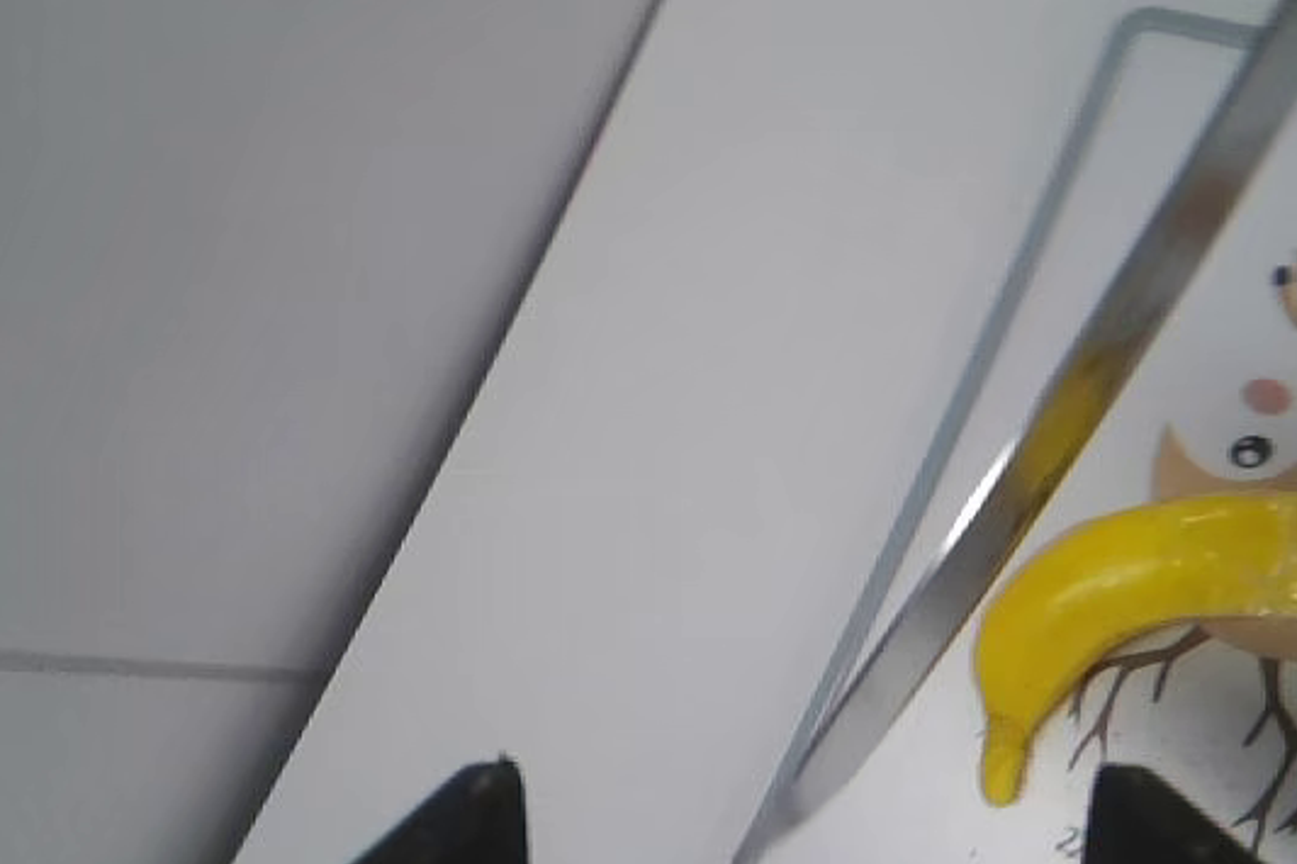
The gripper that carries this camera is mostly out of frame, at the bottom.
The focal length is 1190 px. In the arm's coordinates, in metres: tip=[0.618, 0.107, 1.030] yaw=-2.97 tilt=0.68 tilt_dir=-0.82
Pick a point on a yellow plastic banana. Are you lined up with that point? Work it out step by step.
Yellow plastic banana: at (1234, 556)
Spot straight below the gripper: (1142, 811)
Offset right in the picture ≈ 0.031 m
Offset up in the picture ≈ 0.067 m
Picture right, in the arm's axes = (cos(yaw), sin(yaw)) = (cos(-2.97), sin(-2.97)) = (-0.985, -0.171)
Picture up, in the arm's axes = (-sin(yaw), cos(yaw)) = (0.171, -0.985)
Move = offset right * picture right + offset up * picture up = 0.031 * (-0.985, -0.171) + 0.067 * (0.171, -0.985) = (-0.019, -0.071) m
Goal = tip + move = (0.618, 0.107) + (-0.019, -0.071) = (0.599, 0.036) m
Length of the move = sqrt((-0.019)^2 + (-0.071)^2) = 0.073 m
Lined up (within 0.02 m)? 0.073 >= 0.02, so no
